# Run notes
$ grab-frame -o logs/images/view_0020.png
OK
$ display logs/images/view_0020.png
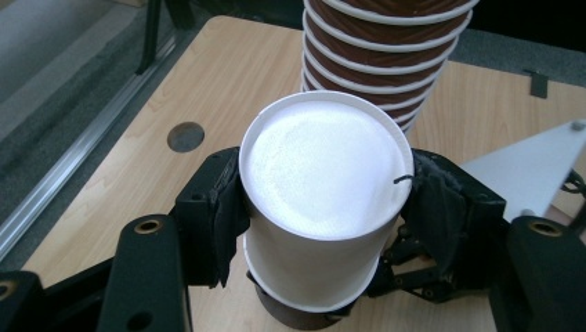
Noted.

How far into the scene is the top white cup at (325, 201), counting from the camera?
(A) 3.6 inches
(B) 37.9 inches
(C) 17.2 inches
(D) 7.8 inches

A

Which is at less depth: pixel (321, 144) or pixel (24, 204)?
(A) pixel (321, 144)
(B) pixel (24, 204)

A

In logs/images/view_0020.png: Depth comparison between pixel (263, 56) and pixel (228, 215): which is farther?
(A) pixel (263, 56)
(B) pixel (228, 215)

A

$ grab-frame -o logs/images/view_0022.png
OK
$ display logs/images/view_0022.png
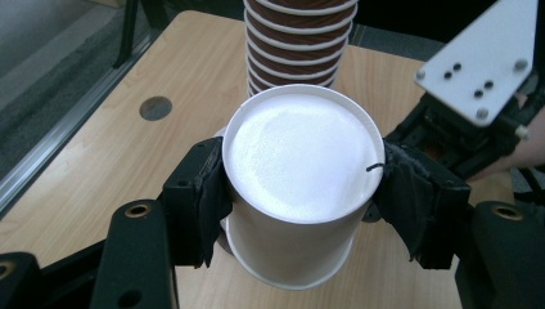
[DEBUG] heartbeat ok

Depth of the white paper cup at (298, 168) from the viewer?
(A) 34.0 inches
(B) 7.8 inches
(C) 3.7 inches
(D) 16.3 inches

C

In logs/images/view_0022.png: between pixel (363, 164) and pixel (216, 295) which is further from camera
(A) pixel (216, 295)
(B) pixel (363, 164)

A

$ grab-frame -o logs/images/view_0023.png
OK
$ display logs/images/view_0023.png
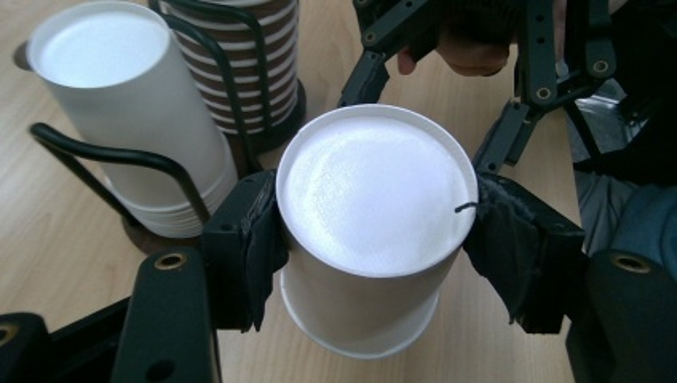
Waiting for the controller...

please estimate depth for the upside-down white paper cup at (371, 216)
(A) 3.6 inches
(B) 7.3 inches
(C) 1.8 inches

A

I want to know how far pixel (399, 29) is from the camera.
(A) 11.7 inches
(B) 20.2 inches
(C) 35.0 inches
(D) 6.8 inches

D

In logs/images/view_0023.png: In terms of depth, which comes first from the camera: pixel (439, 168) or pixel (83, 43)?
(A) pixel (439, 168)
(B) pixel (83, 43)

A

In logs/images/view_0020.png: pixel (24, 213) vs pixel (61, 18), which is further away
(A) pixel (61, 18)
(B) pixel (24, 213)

A

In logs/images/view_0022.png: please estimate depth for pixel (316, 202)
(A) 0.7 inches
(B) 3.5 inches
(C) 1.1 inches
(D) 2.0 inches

B

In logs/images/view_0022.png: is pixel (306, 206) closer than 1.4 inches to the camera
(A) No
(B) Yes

A

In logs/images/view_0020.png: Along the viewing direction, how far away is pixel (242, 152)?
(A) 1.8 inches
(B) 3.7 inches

B

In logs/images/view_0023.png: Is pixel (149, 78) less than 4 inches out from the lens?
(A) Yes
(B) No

B

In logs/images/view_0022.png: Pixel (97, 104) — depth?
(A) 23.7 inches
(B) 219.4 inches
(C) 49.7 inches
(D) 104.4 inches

C

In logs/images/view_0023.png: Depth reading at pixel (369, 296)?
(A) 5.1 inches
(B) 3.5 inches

B

